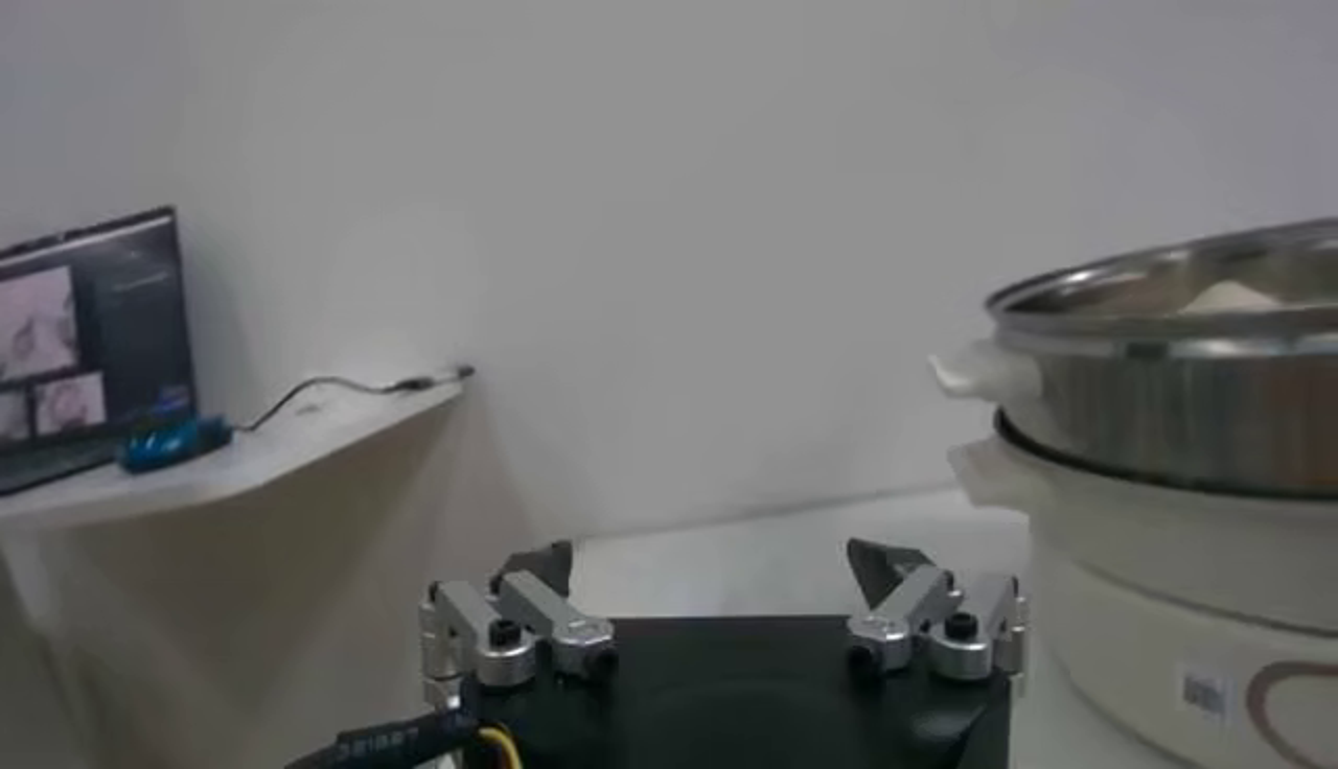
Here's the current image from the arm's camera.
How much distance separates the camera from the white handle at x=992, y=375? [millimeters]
346 mm.
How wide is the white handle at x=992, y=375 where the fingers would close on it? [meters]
0.052 m.
